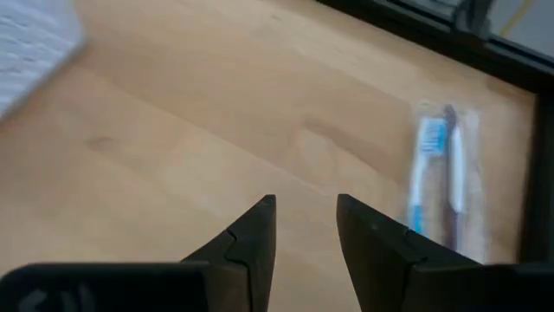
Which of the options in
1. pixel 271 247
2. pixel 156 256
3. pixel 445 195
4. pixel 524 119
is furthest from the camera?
pixel 524 119

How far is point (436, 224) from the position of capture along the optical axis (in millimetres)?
173

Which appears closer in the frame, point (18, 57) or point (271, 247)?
point (271, 247)

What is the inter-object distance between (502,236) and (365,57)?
15.5 cm

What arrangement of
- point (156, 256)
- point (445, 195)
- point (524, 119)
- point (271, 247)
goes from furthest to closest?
point (524, 119)
point (445, 195)
point (156, 256)
point (271, 247)

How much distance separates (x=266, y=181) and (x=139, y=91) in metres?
0.111

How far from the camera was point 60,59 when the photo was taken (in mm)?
191

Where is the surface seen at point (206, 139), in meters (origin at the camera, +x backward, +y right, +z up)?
(-0.184, -0.047, 0.011)

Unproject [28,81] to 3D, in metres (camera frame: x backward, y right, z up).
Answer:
(-0.179, -0.161, 0.049)

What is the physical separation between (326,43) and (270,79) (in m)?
0.059

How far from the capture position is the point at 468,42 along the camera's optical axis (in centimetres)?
21.4

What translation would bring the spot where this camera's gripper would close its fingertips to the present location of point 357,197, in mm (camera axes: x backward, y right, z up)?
(-67, 40, -7)

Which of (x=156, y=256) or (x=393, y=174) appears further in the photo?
(x=393, y=174)

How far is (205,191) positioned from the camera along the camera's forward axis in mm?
171

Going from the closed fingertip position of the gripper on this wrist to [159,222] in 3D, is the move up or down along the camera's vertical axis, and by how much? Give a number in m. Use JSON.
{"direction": "down", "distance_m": 0.019}

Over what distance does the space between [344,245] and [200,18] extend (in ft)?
0.697

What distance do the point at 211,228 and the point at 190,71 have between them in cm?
11.6

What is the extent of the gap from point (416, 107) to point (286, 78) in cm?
9.9

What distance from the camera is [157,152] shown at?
0.178m

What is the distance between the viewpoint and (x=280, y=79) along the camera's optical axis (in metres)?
0.208

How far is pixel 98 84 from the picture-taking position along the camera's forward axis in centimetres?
19.5

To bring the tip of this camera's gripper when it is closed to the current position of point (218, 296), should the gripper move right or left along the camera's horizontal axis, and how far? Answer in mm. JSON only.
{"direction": "left", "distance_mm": 19}

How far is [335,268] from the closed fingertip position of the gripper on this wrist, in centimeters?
7.0

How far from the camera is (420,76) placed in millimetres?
219

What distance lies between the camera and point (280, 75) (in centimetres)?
20.9

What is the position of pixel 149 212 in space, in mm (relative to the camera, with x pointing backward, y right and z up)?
(-163, -76, -33)
